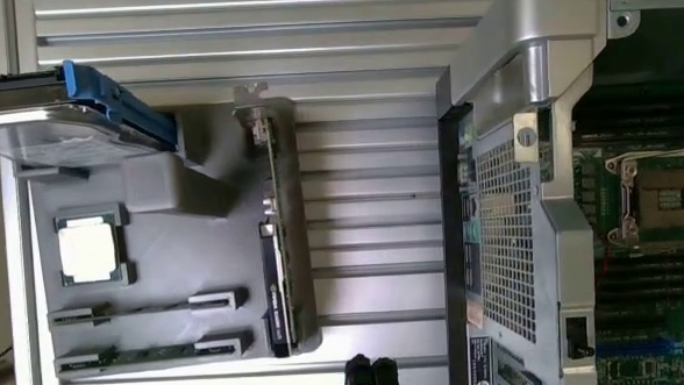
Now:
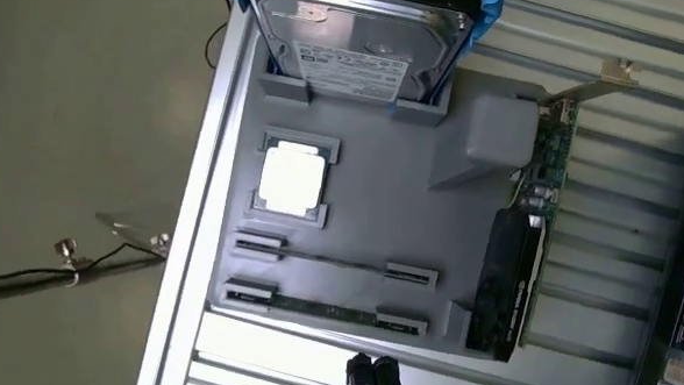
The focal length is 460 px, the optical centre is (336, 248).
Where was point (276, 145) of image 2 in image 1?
[65, 226]
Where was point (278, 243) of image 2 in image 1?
[90, 310]
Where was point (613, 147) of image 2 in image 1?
[365, 129]
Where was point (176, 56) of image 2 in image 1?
hidden
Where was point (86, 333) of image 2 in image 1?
out of view
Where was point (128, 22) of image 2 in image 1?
hidden
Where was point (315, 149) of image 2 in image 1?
[100, 218]
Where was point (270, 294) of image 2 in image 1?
[98, 356]
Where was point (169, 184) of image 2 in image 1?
hidden
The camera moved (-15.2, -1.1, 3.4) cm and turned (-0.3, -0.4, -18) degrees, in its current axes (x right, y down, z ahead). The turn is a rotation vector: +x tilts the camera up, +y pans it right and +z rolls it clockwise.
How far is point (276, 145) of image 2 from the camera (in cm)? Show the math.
In image 1: (65, 226)
Lens distortion: small
Without the rotation = (65, 226) rotated by (0.3, 0.4, 18) degrees = (89, 142)
Parallax in x = 89 − 276 = -187 px
Pixels from centre = 89 − 336 = -247 px
Depth = (focal length × move right − pixels from centre × move ahead) ÷ parallax = (460 × (-15.2) − (-247) × 3.4) ÷ (-187) = (-6992 − (-839.8)) ÷ (-187) = -6152.2 ÷ (-187) = 32.9 cm
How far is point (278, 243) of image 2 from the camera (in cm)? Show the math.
In image 1: (90, 310)
Lens distortion: small
Without the rotation = (90, 310) rotated by (0.3, 0.4, 18) degrees = (87, 229)
Parallax in x = 87 − 278 = -191 px
Pixels from centre = 87 − 336 = -249 px
Depth = (focal length × move right − pixels from centre × move ahead) ÷ parallax = (460 × (-15.2) − (-249) × 3.4) ÷ (-191) = (-6992 − (-846.6)) ÷ (-191) = -6145.4 ÷ (-191) = 32.2 cm
